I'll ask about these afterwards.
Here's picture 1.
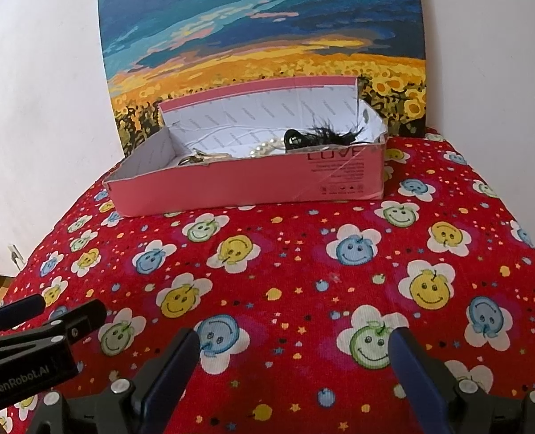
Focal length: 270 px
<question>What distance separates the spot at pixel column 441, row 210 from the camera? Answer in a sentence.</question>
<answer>It's 19.8 cm away.</answer>
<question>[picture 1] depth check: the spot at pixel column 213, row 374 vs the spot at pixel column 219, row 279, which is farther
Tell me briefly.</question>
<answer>Probably the spot at pixel column 219, row 279.</answer>
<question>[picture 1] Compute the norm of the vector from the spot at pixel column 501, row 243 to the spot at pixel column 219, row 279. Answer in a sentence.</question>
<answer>My estimate is 21.9 cm.</answer>
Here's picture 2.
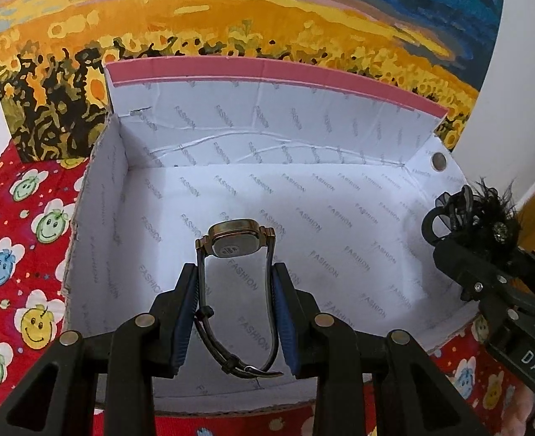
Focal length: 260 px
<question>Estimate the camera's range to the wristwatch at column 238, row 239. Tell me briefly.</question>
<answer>Looks like 12.3 cm.</answer>
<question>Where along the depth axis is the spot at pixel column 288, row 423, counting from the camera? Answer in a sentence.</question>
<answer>Its depth is about 10.6 cm.</answer>
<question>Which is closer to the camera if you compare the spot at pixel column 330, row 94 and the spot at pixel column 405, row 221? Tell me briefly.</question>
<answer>The spot at pixel column 330, row 94, it seems.</answer>
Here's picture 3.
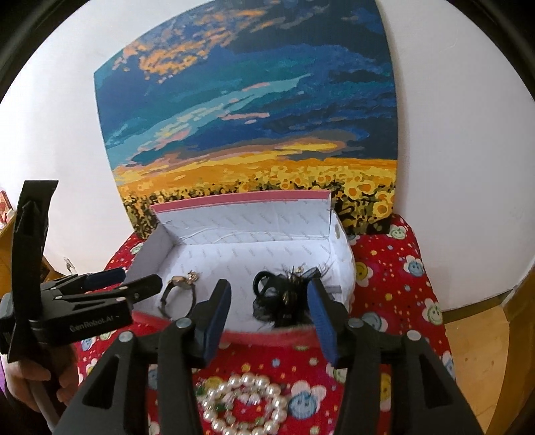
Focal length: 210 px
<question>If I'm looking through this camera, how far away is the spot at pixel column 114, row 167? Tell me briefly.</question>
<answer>Approximately 30.7 cm.</answer>
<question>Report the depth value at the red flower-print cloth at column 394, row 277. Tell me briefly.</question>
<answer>Roughly 22.3 cm from the viewpoint.</answer>
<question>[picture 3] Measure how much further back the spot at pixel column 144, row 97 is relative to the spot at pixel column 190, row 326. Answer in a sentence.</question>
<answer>I'd say 15.5 cm.</answer>
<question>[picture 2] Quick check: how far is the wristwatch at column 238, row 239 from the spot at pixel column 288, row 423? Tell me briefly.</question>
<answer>About 10.4 cm, straight-line.</answer>
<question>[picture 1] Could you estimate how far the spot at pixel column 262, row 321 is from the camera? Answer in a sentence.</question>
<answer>I'd say 14.8 cm.</answer>
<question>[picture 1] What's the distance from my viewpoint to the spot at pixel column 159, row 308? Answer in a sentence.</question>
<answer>Its depth is about 16.9 cm.</answer>
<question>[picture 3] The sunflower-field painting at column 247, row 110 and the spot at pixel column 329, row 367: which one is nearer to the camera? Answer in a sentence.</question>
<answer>The spot at pixel column 329, row 367 is in front.</answer>
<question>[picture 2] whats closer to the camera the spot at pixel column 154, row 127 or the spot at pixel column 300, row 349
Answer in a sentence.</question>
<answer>The spot at pixel column 300, row 349 is closer.</answer>
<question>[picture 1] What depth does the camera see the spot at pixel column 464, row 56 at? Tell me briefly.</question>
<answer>Estimated at 29.6 cm.</answer>
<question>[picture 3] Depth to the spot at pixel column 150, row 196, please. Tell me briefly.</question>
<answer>Somewhere near 32.9 cm.</answer>
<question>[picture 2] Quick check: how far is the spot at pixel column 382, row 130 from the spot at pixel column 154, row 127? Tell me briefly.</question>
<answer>Around 18.7 cm, point to point.</answer>
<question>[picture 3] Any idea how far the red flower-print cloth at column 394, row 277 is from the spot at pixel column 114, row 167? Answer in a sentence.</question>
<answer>The distance is about 51.0 cm.</answer>
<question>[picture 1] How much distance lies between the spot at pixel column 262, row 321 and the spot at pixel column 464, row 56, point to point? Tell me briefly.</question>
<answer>Close to 47.4 cm.</answer>
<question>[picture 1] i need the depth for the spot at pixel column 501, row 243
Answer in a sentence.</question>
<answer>It's 15.6 cm away.</answer>
